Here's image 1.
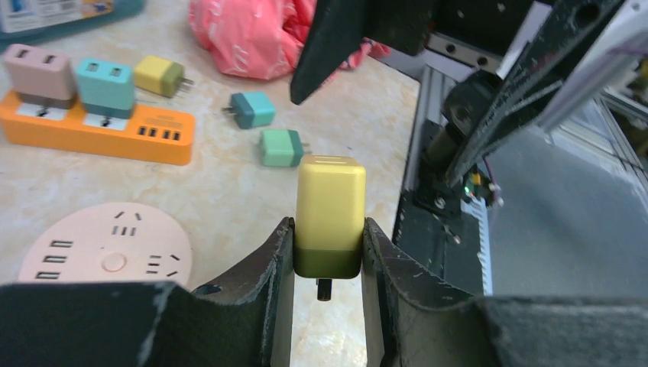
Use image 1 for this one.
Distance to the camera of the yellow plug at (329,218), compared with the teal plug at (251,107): closer.
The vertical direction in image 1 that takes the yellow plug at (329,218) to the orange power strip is up.
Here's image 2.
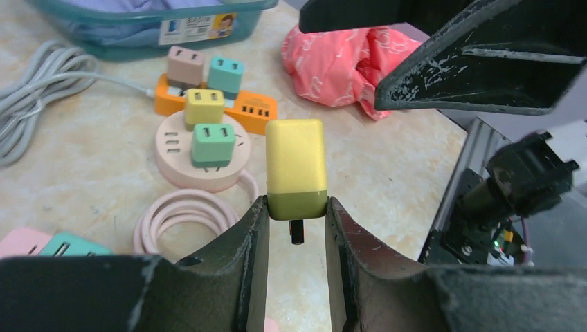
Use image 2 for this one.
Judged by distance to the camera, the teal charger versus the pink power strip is farther.
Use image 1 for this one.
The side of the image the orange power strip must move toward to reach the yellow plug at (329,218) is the right.
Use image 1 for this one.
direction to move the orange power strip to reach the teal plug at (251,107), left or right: right
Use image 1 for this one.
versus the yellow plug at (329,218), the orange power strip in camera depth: farther
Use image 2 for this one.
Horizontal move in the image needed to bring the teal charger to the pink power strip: left.
